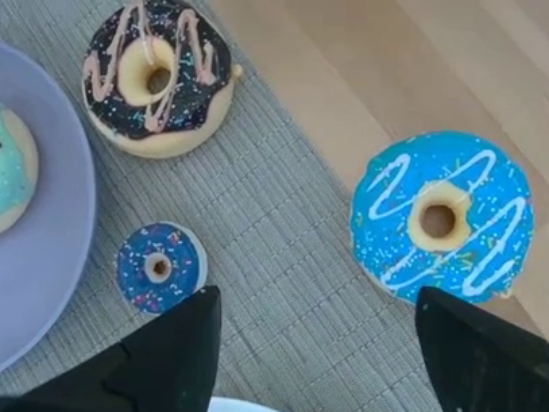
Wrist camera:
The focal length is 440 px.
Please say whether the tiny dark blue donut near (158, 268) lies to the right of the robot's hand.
No
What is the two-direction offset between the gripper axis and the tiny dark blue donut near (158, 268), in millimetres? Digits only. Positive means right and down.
[-76, 39]
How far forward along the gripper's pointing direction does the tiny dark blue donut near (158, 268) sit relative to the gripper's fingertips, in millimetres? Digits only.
118
